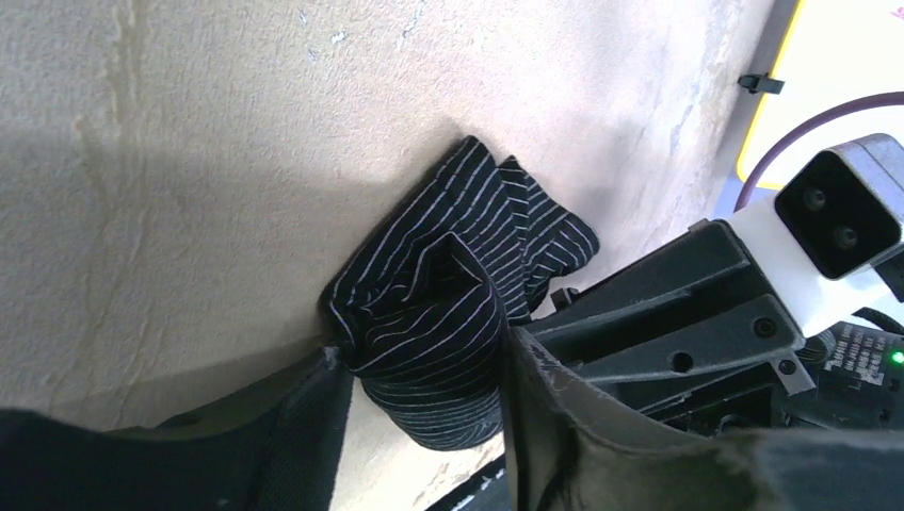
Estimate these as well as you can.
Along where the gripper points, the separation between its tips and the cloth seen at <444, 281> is 1.6 cm.
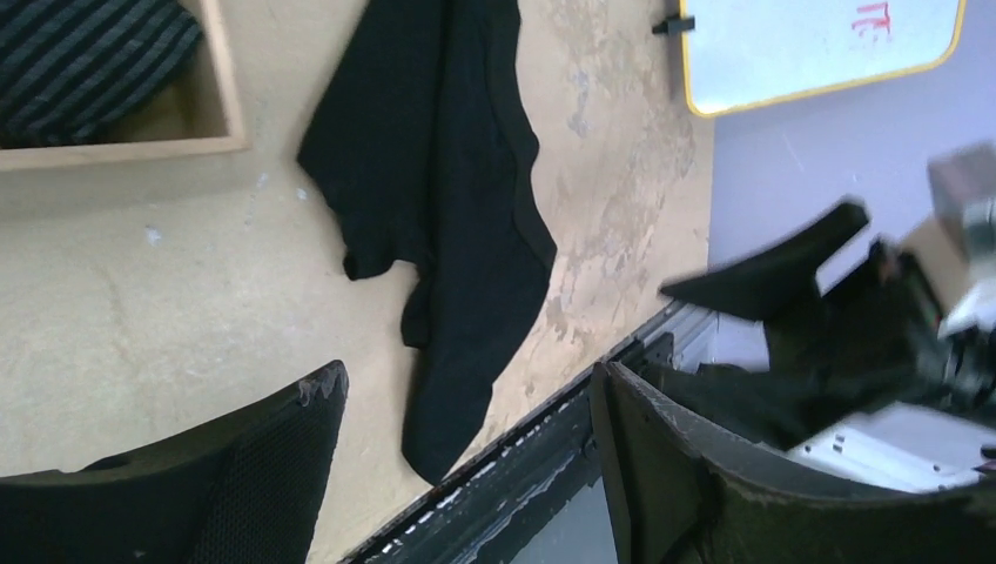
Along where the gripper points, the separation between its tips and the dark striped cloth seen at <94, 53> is 7.3 cm.
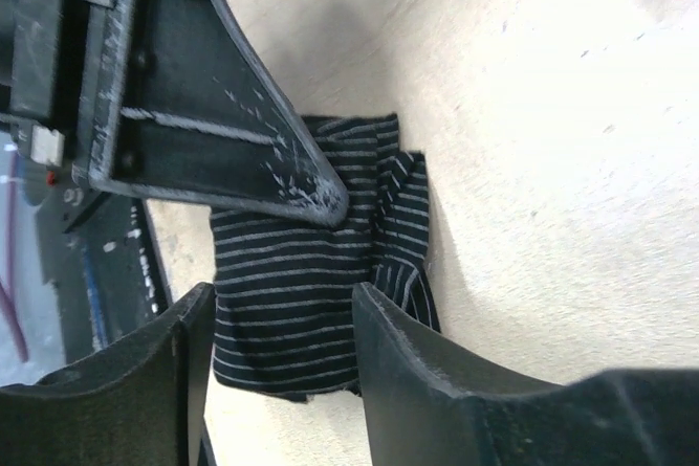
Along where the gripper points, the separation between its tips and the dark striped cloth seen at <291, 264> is 1.7 cm.
